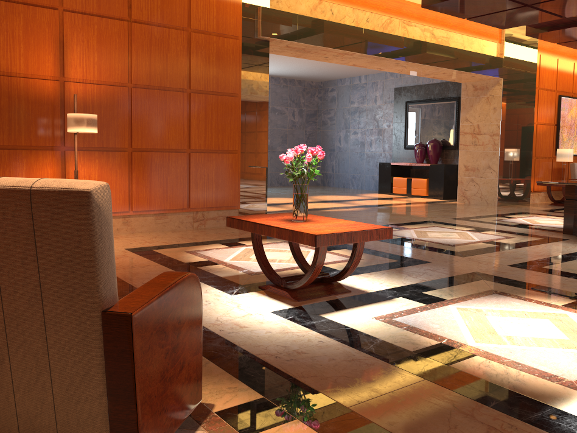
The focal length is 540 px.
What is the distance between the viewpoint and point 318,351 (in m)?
2.92

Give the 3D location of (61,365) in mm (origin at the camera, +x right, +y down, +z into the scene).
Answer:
(-717, 470, 1735)

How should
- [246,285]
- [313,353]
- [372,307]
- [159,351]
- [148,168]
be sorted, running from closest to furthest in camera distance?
[159,351], [313,353], [372,307], [246,285], [148,168]

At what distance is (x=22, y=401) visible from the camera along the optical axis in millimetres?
1804

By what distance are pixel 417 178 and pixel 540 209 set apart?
3.76 meters

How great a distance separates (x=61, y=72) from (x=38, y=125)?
673 mm

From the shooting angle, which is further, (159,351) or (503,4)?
(503,4)

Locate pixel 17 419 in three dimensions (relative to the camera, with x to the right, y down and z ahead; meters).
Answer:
(-0.90, 0.67, 1.83)

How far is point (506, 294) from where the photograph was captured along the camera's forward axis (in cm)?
418

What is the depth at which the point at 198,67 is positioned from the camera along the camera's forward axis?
284 inches

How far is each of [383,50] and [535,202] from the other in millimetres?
6081

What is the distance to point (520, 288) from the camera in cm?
436

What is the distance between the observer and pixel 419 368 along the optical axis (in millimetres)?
2716

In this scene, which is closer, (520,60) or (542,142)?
(520,60)

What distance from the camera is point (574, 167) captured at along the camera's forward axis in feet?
41.8

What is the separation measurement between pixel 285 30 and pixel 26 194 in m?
6.90

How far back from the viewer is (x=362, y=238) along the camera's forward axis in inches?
147

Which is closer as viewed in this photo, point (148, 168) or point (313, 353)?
point (313, 353)

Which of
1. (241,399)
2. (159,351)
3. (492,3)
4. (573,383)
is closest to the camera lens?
(159,351)

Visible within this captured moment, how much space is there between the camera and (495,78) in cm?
1138

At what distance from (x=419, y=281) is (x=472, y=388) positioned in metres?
2.12

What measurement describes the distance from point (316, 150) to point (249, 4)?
439cm

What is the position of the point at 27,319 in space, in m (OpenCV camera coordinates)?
(-0.82, 0.32, 1.72)
